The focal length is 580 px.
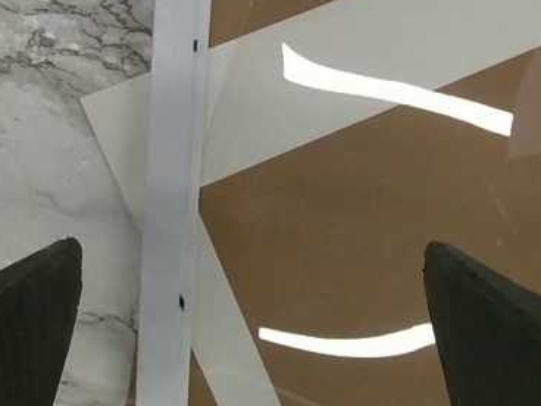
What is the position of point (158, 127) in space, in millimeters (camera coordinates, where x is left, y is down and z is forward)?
(44, -30, 228)

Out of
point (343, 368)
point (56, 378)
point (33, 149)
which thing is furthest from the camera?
point (343, 368)

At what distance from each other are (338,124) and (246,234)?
6.1 cm

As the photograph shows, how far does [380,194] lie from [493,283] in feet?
0.470

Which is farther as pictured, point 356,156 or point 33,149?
point 356,156

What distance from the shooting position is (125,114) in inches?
8.84

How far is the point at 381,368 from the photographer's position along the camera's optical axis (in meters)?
0.269

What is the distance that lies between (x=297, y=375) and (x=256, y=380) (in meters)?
0.019

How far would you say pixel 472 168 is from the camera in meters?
0.261

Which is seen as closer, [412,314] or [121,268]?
[121,268]

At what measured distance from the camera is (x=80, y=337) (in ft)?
0.777

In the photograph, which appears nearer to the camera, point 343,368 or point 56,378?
point 56,378

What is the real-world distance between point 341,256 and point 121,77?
0.119 meters

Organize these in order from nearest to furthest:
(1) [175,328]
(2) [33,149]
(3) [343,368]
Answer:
(2) [33,149]
(1) [175,328]
(3) [343,368]

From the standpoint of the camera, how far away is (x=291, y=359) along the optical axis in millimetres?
258

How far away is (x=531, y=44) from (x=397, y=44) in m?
0.066

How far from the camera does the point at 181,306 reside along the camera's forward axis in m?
0.243

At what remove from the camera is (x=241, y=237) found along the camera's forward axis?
0.244 m

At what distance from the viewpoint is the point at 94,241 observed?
0.759 feet

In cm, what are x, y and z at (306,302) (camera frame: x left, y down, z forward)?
(-1.6, 4.3, 25.5)

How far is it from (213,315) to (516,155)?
0.156m

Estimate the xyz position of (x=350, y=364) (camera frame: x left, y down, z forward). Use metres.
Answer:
(-0.037, 0.073, 0.265)

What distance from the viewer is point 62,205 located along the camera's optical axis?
22.6cm
